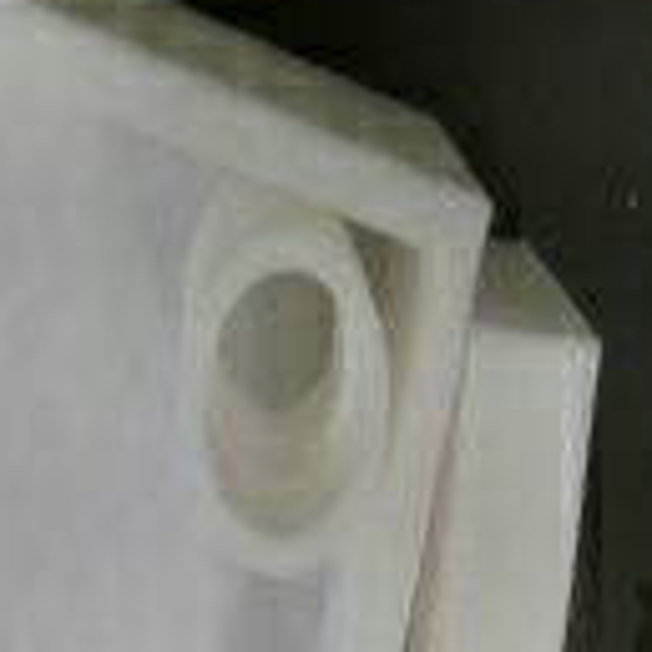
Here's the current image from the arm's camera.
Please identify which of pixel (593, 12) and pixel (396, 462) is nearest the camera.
Pixel (396, 462).
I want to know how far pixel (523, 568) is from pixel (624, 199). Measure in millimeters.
50 mm.
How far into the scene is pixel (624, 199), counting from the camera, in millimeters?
159 mm.
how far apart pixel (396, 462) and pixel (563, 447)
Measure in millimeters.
28 mm.
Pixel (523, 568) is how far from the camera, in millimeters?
136 mm.
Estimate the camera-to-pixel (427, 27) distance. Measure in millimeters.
147 mm.
